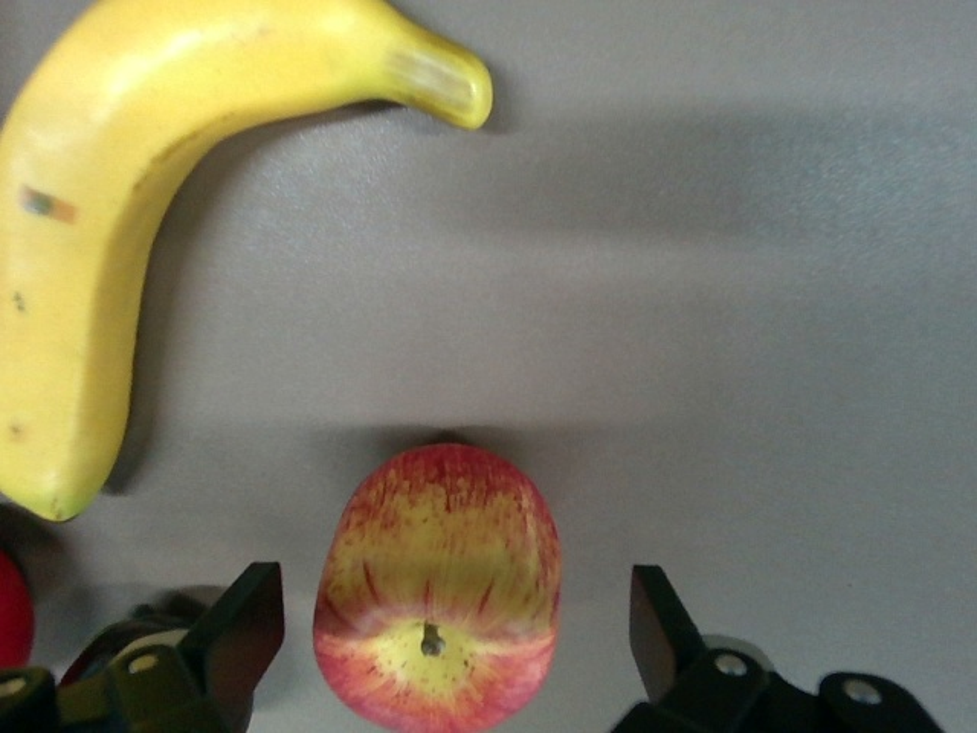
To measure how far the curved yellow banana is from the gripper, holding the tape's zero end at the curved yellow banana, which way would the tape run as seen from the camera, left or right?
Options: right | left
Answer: right
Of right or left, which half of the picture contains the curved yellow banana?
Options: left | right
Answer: left
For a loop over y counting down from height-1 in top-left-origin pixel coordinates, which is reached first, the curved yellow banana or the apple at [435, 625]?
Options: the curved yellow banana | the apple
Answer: the apple
